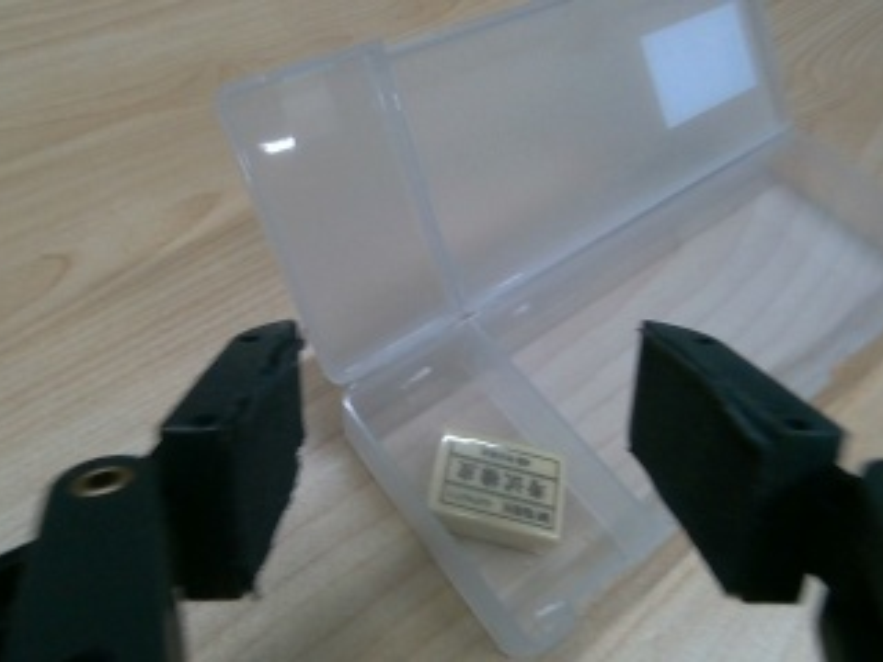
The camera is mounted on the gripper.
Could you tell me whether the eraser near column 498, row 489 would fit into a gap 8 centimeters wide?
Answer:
yep
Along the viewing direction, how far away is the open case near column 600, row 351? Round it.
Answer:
The open case near column 600, row 351 sits about 19 centimeters away.
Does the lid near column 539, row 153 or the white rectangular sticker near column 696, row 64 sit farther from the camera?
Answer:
The white rectangular sticker, by depth.
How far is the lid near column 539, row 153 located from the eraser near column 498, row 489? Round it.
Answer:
Roughly 10 centimeters in a straight line.
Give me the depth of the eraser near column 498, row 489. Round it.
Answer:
The eraser near column 498, row 489 sits about 15 centimeters away.
